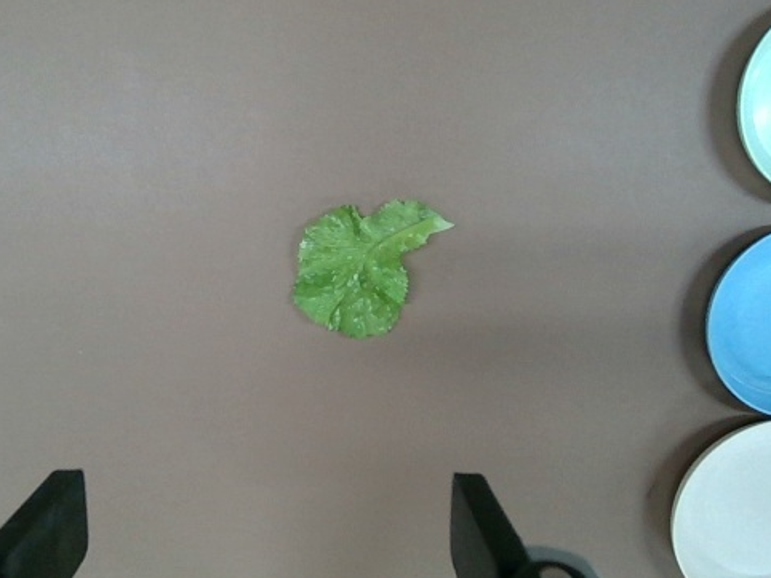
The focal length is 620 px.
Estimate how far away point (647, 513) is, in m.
0.661
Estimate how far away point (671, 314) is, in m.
0.630
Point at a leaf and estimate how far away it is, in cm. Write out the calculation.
Pixel: (354, 279)
Edges: (322, 324), (394, 200)
Size in the image = √((394 − 322)² + (324 − 200)²) = 143 px
Physical size ≈ 14.2 cm
Depth = focal length × physical size ÷ size in the image = 620 × 14.2 ÷ 143 = 61.6 cm
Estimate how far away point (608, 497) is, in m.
0.658
